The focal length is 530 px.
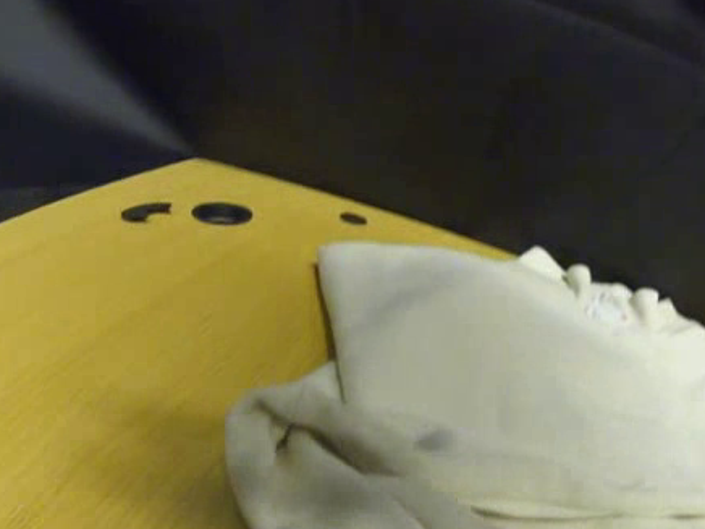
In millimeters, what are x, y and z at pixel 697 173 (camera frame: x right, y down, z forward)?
(269, -98, 348)

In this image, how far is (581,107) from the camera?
1.203 ft

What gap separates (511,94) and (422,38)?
0.089m

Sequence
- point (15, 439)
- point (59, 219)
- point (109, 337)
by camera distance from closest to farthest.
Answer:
point (15, 439) < point (109, 337) < point (59, 219)

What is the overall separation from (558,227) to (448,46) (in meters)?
0.208

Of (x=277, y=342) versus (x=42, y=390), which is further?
(x=277, y=342)

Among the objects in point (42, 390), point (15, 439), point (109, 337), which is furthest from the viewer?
point (109, 337)

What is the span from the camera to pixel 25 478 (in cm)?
16.7

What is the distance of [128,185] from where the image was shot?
0.504m

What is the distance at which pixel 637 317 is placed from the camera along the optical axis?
0.376 metres

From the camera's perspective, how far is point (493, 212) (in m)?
0.464

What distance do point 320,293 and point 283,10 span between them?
290mm

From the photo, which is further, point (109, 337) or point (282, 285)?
point (282, 285)

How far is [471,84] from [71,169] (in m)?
0.447

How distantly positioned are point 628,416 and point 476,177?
11.04 inches

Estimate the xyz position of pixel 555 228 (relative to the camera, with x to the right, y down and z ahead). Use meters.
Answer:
(0.181, -0.042, 0.446)

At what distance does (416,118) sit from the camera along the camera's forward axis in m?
0.433

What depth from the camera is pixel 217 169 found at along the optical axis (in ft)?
1.893

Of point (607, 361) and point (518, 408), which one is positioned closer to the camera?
point (518, 408)

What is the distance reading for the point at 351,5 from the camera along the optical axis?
385mm

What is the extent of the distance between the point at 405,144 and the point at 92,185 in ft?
1.196

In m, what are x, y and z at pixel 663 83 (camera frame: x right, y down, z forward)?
(0.220, -0.170, 0.321)

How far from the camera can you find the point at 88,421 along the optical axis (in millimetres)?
204
